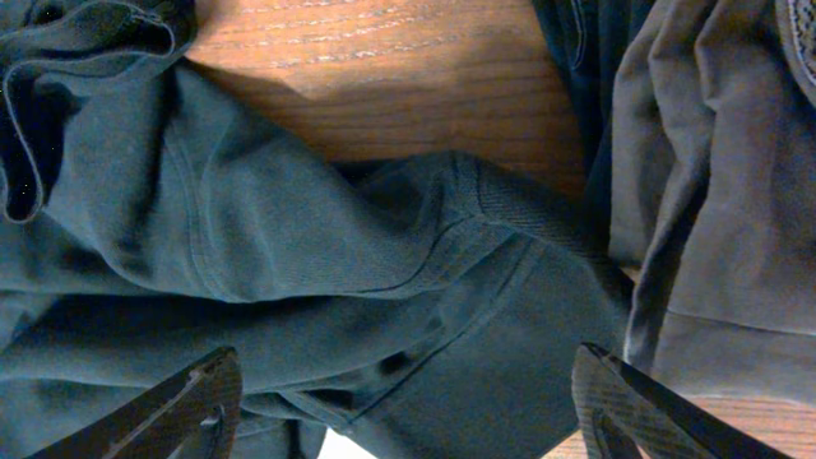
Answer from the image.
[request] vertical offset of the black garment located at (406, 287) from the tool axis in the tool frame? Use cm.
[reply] 2.5 down
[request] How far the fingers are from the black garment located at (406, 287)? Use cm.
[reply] 8.1
